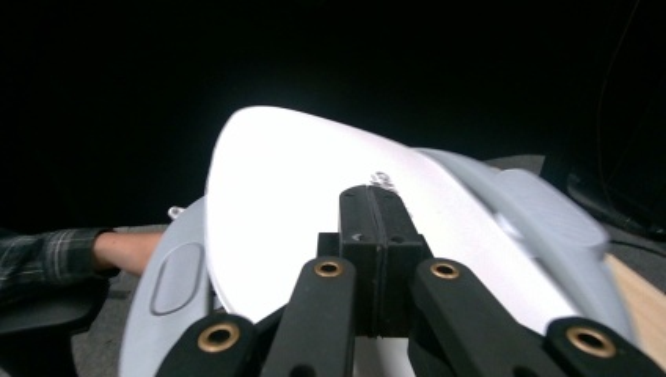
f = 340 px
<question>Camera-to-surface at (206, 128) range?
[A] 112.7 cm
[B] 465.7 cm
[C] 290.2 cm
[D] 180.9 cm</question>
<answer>A</answer>
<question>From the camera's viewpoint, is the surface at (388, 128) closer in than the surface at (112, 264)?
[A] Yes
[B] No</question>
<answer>B</answer>
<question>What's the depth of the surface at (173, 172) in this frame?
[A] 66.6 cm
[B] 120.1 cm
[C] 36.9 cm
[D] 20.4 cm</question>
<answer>B</answer>
